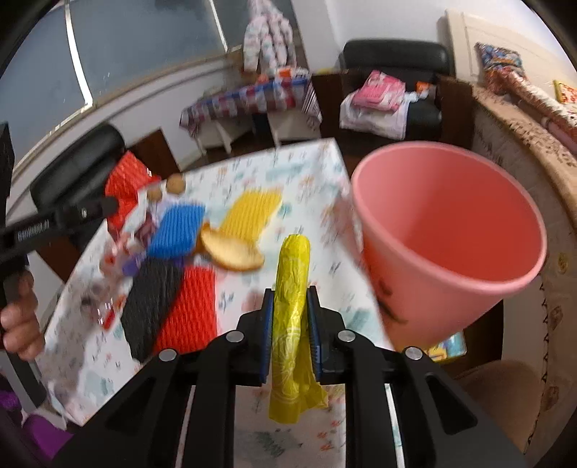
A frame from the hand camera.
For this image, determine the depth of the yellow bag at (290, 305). The distance from the camera to the yellow bag at (290, 305) is 100 millimetres.
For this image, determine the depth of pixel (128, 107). The distance from the camera to pixel (128, 107) is 1196 millimetres.
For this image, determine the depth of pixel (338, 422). The distance from the camera to pixel (338, 422) is 98 millimetres.
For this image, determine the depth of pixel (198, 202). The distance from the camera to pixel (198, 202) is 323 millimetres.
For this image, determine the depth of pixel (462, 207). The distance from the camera to pixel (462, 207) is 248 millimetres.
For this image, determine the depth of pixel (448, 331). The distance from the camera to pixel (448, 331) is 170 millimetres.
